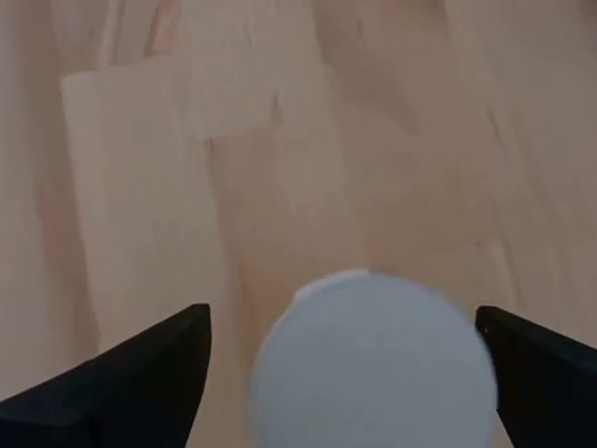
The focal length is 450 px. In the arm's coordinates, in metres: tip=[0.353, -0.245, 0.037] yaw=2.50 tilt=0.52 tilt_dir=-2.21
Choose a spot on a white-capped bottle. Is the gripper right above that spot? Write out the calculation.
White-capped bottle: at (373, 380)
Going straight down, the gripper lands at: (352, 331)
Offset right in the picture ~ 0.002 m
Offset up in the picture ~ -0.009 m
Picture right, in the arm's axes = (cos(yaw), sin(yaw)) = (cos(2.50), sin(2.50)) = (-0.801, 0.598)
Picture up, in the arm's axes = (-sin(yaw), cos(yaw)) = (-0.598, -0.801)
Move = offset right * picture right + offset up * picture up = 0.002 * (-0.801, 0.598) + (-0.009) * (-0.598, -0.801) = (0.004, 0.008) m
Target = tip + move = (0.353, -0.245) + (0.004, 0.008) = (0.357, -0.237) m
Distance to move = sqrt(0.004**2 + 0.008**2) = 0.009 m
Lined up (within 0.02 m)? 0.009 < 0.02, so yes
